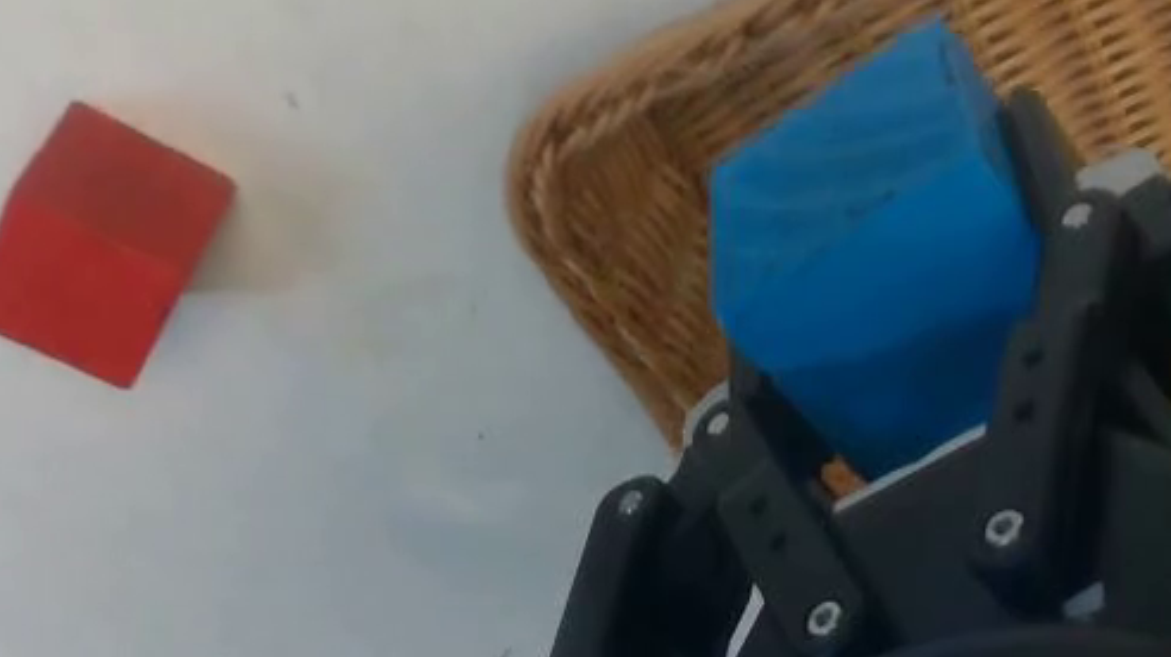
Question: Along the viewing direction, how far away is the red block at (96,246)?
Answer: The red block at (96,246) sits about 385 millimeters away.

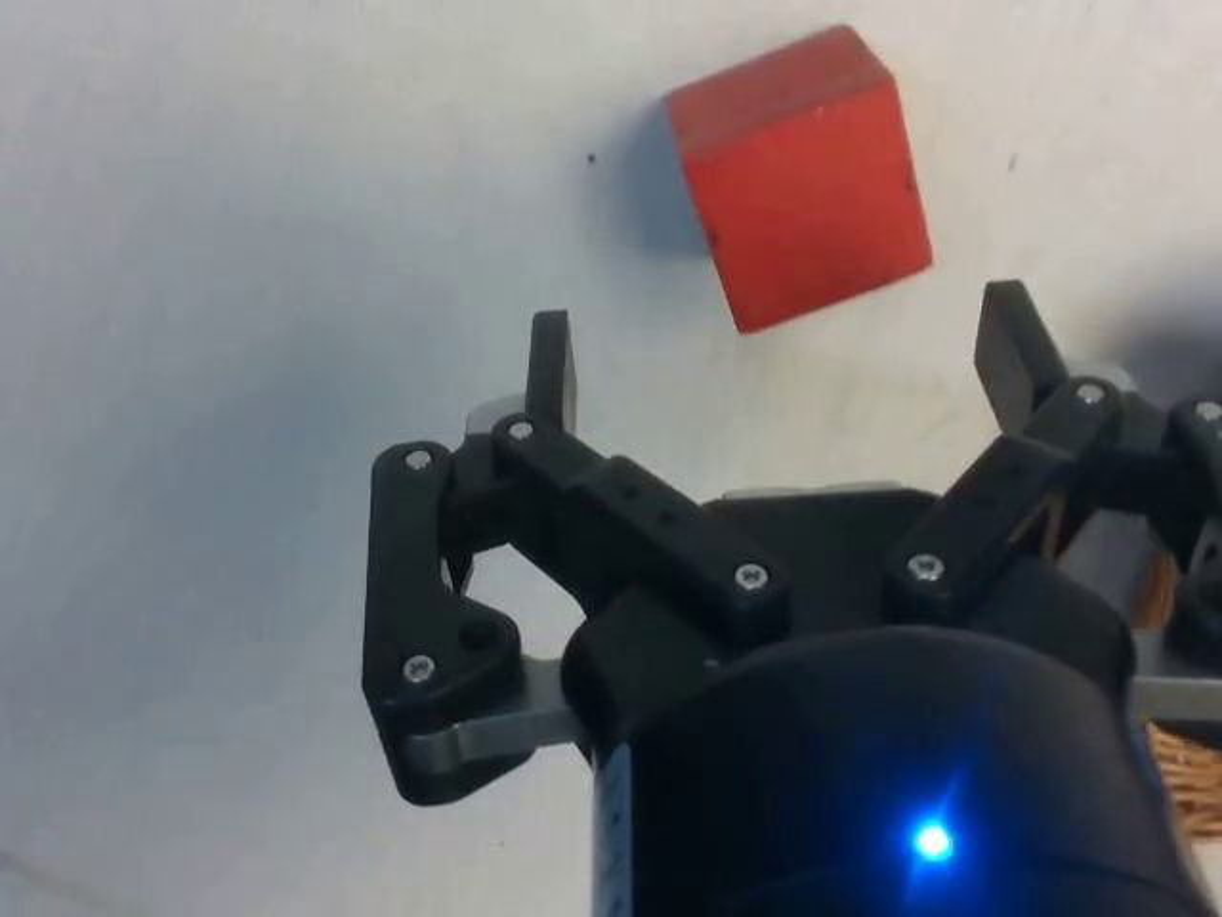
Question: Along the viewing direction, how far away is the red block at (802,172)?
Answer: The red block at (802,172) sits about 268 millimeters away.

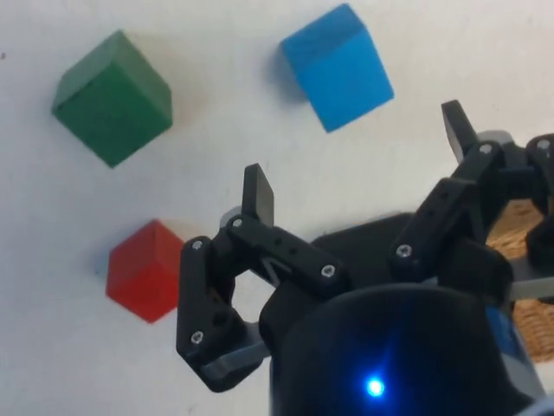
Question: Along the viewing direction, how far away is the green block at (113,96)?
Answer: The green block at (113,96) sits about 300 millimeters away.

